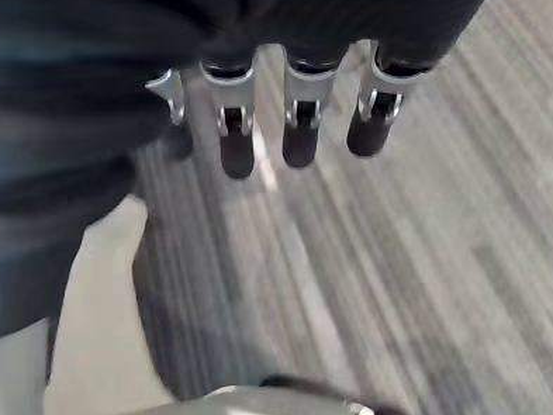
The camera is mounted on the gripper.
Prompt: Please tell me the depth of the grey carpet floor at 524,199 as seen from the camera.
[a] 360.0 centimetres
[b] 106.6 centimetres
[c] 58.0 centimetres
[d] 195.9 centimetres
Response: c

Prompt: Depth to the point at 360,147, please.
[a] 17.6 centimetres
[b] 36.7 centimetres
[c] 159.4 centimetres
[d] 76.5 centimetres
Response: a

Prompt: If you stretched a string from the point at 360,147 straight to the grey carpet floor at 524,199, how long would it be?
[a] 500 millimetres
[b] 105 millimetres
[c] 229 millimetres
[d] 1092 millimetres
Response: a

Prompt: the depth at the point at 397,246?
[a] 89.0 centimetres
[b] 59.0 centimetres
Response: b

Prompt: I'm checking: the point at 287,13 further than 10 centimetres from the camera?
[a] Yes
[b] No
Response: b

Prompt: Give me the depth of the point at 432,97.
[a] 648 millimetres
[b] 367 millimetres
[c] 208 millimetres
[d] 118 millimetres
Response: a

